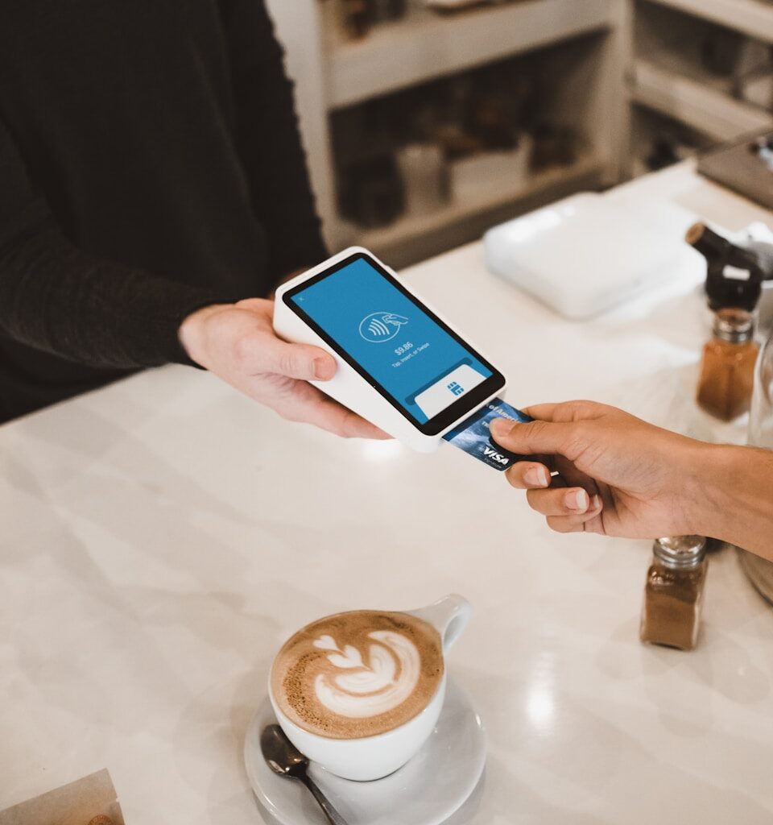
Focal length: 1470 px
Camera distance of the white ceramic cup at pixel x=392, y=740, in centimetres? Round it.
90 cm.
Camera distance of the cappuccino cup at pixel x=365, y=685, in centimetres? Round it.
93 cm.
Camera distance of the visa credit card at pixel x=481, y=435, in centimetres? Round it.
102 cm.
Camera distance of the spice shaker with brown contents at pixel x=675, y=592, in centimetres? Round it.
101 cm.
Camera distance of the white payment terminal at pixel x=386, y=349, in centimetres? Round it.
104 cm.
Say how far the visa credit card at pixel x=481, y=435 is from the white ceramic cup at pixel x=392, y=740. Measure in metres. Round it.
0.23 m.
